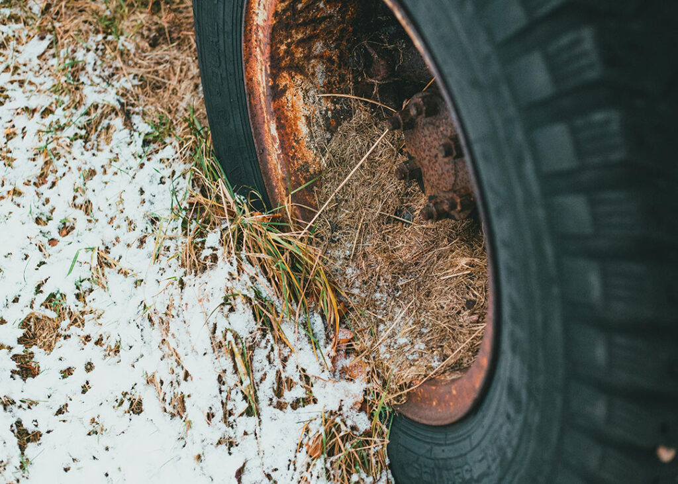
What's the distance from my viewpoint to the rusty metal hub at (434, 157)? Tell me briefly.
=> I'd estimate 82.8 cm.
